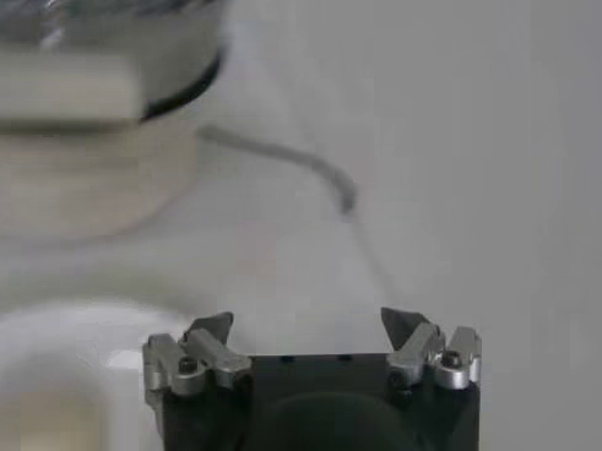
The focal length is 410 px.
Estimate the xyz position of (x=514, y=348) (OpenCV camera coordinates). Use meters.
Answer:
(0.236, 0.136, 0.443)

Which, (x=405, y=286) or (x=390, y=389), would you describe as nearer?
(x=390, y=389)

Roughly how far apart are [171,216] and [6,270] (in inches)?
5.79

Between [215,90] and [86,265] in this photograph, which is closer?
[86,265]

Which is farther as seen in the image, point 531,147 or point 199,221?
point 531,147

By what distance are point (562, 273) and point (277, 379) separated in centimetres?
48.2

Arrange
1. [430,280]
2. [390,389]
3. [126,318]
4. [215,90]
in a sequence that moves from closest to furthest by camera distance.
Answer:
1. [390,389]
2. [126,318]
3. [430,280]
4. [215,90]

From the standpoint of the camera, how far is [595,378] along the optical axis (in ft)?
1.42

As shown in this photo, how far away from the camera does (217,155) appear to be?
0.49m

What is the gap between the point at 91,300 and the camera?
0.32 metres

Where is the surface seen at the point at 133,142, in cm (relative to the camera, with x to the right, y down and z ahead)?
(-11.8, -5.8, 28.3)

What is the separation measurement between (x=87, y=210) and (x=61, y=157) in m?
0.12

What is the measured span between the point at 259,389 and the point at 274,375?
10 millimetres

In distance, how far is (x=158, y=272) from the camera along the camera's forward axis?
37.4cm

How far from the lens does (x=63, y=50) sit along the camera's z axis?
21.2 centimetres

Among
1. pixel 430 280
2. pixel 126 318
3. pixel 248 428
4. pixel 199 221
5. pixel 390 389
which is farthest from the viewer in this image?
pixel 430 280

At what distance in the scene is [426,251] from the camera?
0.51 m

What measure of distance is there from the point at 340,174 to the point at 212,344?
40.5 centimetres

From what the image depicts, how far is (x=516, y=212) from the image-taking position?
21.20 inches

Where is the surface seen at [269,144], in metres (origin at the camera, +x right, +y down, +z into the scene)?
(-0.042, -0.107, 0.532)

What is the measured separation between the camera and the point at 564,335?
461mm

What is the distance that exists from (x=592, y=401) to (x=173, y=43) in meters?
0.51

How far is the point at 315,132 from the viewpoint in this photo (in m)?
0.58
